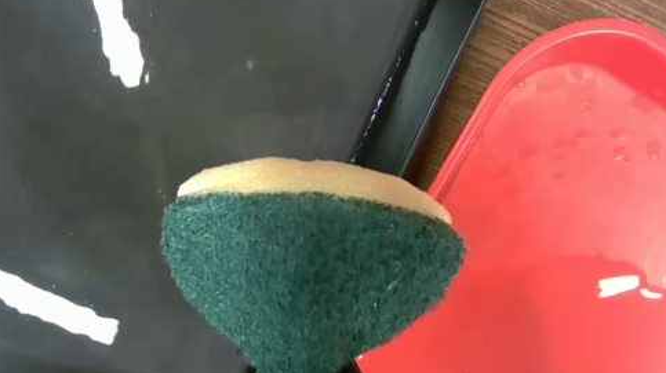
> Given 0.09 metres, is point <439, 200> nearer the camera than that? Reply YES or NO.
NO
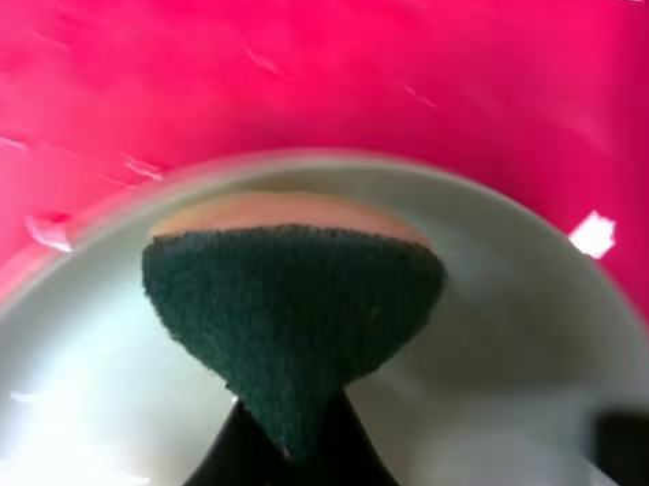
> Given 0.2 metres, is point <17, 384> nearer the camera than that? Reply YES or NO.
YES
